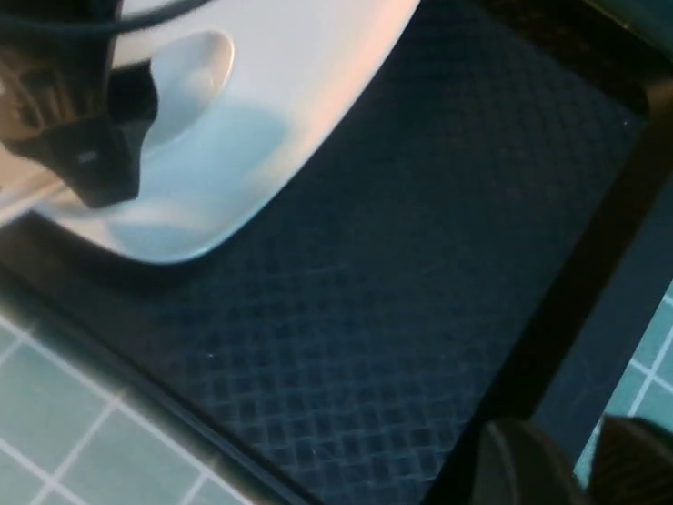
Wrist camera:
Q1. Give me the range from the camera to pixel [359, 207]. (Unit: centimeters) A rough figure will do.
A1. 39 cm

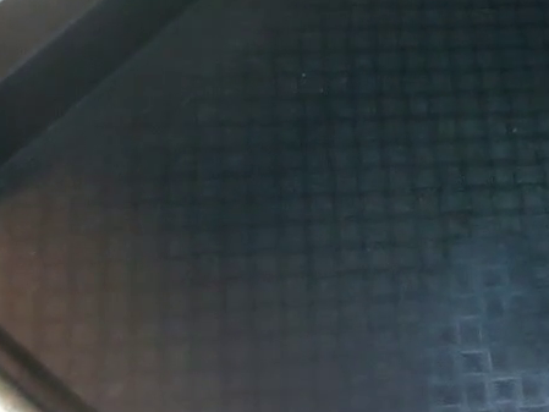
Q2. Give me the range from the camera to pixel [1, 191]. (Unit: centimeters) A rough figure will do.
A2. 43 cm

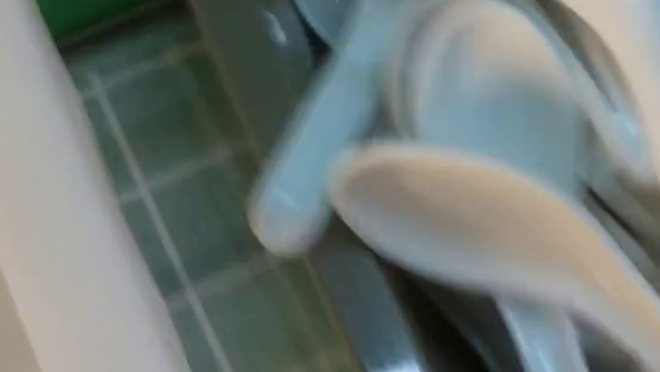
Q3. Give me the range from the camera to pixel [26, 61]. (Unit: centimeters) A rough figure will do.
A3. 20 cm

